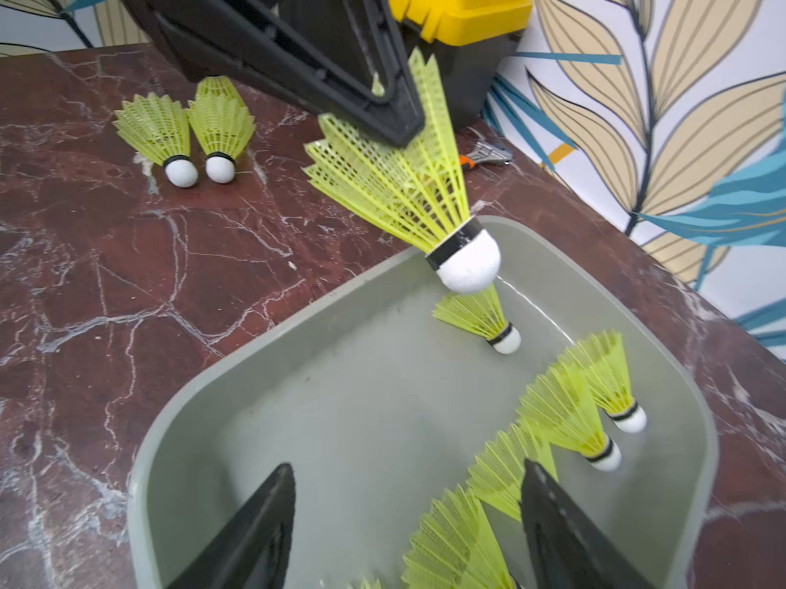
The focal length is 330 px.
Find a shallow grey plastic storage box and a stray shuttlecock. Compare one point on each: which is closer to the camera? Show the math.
Shallow grey plastic storage box: at (371, 395), depth ≈ 26.8 cm
Stray shuttlecock: at (151, 123), depth ≈ 32.1 cm
Compare the depths: 26.8 < 32.1
Closer: shallow grey plastic storage box
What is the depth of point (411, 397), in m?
0.274
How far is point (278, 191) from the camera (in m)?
0.368
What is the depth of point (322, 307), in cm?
23.4
